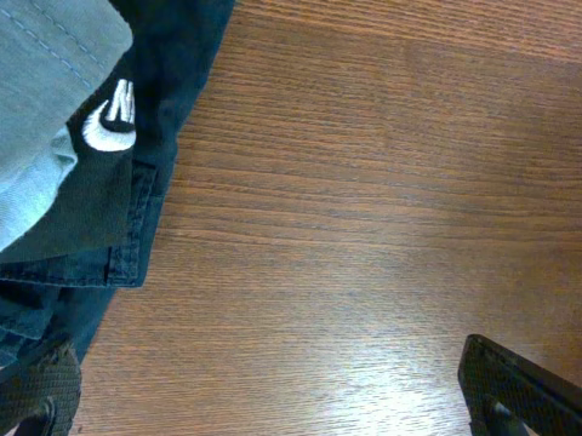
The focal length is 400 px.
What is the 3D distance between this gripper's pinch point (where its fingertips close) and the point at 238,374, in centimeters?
12.6

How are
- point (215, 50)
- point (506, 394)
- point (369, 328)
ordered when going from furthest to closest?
point (369, 328) > point (215, 50) > point (506, 394)

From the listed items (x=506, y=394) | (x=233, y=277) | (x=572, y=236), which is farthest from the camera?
(x=572, y=236)

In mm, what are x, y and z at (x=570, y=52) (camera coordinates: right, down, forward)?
(149, -88, 216)

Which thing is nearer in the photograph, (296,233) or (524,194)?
(296,233)

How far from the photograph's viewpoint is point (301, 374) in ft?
0.713

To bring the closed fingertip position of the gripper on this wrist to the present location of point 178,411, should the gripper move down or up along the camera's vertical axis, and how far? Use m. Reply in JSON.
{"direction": "down", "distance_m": 0.069}

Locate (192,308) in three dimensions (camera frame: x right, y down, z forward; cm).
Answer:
(-5.0, 4.5, 19.5)

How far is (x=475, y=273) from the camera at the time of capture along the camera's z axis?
231mm

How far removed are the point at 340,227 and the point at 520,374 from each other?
0.435 feet

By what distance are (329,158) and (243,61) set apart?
6.1cm

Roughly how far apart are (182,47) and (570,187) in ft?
0.742

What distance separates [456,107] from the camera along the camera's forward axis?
20.6cm

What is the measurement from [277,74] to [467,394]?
5.77 inches

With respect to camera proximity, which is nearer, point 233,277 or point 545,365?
point 233,277

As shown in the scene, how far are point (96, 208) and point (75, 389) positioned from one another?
63mm

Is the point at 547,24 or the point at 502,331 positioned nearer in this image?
the point at 547,24

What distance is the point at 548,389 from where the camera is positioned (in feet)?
0.227

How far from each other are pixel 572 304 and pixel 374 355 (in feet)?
0.444

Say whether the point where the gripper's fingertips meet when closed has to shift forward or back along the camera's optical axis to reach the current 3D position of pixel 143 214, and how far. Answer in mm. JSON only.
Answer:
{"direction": "forward", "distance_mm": 58}

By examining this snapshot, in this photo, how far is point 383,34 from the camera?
0.189m

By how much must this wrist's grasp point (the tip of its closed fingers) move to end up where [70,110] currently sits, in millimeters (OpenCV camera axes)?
(-51, -61, 2)

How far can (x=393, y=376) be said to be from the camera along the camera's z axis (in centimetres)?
23.2

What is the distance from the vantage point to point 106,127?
0.127 m

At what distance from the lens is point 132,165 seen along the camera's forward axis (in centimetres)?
14.8

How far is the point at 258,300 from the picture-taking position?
0.202 m

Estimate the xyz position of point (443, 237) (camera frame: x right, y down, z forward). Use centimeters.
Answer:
(8.4, 1.1, 22.1)
